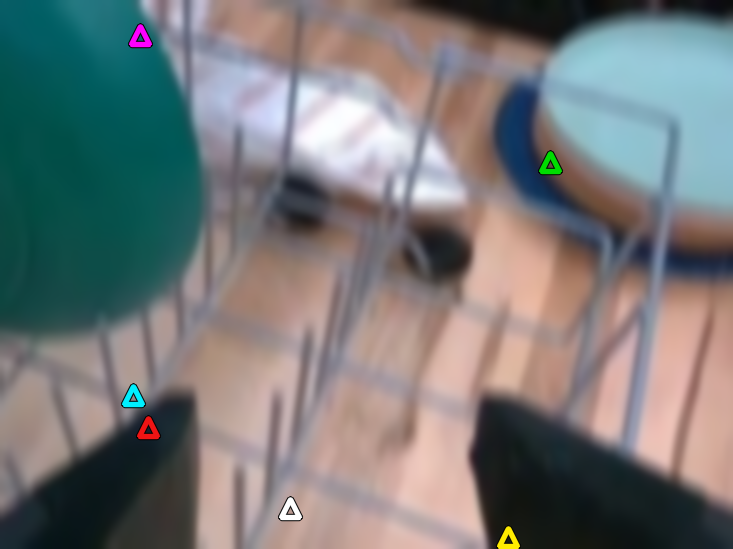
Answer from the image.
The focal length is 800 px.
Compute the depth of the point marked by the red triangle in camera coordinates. approx. 90 mm
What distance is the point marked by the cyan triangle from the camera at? approx. 424 mm
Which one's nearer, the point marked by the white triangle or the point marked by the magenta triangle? the point marked by the magenta triangle
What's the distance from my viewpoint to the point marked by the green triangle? approx. 552 mm
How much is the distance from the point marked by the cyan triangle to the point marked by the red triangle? approx. 353 mm
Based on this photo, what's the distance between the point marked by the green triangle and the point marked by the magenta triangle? approx. 377 mm
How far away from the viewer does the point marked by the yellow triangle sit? approx. 96 mm
